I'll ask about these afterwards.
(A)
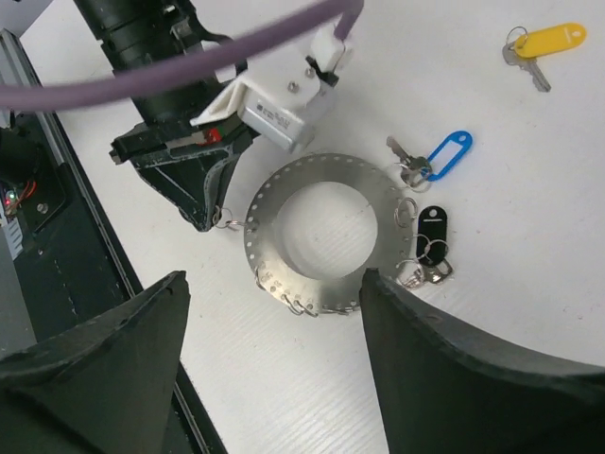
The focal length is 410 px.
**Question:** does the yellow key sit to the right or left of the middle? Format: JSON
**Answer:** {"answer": "right"}

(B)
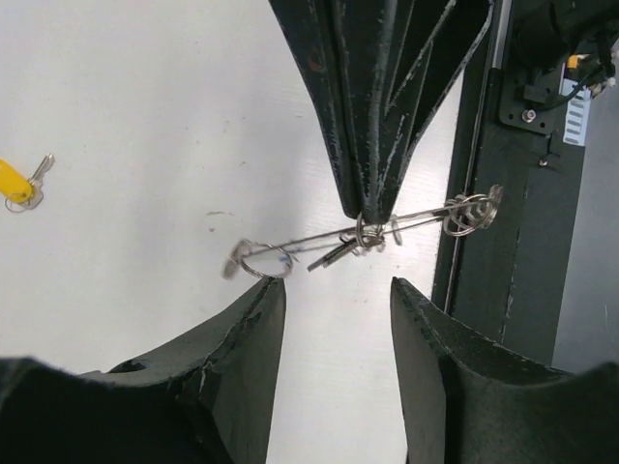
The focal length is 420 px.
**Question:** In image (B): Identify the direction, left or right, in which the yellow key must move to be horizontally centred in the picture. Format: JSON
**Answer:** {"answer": "right"}

